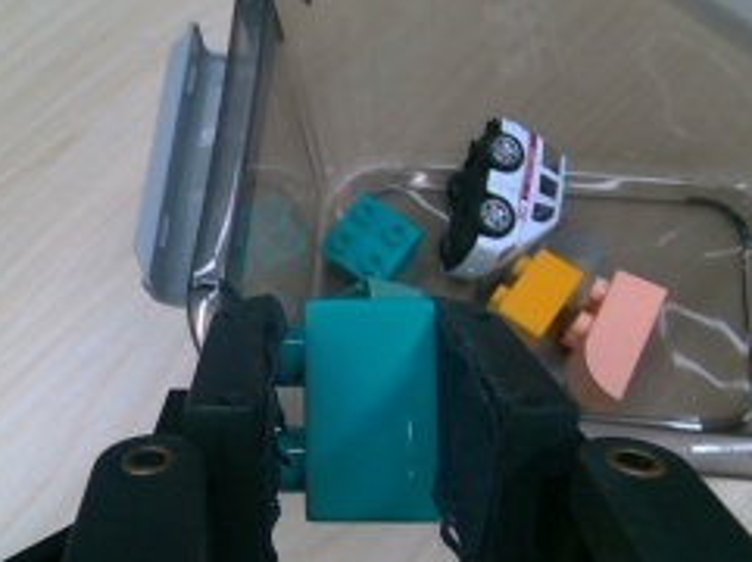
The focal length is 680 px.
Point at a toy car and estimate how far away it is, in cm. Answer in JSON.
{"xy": [500, 192], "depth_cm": 26.3}
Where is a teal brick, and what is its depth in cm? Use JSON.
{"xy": [369, 407], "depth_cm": 9.7}
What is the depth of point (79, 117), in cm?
35.3
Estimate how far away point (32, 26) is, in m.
0.38
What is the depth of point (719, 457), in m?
0.15
